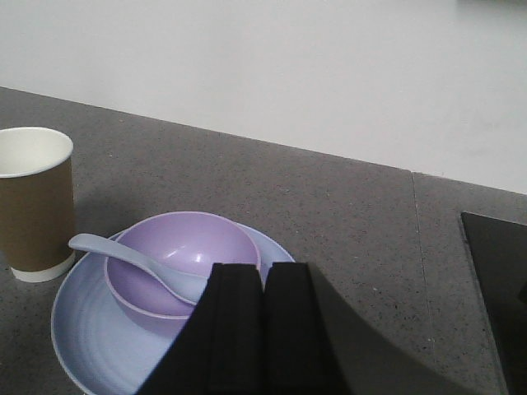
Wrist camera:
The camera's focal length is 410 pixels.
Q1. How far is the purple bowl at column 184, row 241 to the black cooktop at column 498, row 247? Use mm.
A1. 387

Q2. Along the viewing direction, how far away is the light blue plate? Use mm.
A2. 330

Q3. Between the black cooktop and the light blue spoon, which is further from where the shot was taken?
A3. black cooktop

